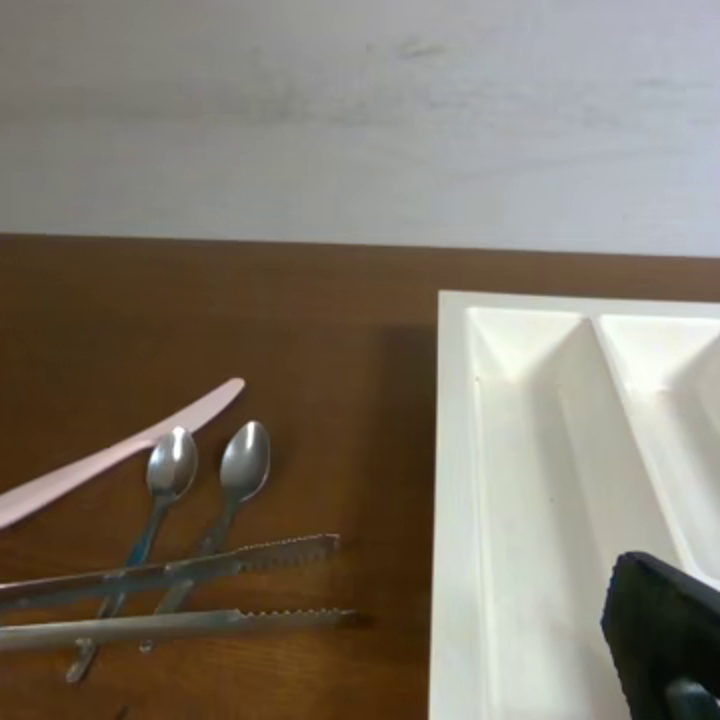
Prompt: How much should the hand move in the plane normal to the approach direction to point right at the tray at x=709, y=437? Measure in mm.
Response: You'd move 236 mm right and 132 mm down.

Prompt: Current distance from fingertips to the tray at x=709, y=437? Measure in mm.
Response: 367 mm away.

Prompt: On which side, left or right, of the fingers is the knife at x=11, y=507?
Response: Left, no doubt.

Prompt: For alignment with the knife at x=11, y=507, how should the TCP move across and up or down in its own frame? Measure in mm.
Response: You'd move 156 mm left and 149 mm down.

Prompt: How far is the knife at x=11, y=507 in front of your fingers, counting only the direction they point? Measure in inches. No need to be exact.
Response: Roughly 8 in.

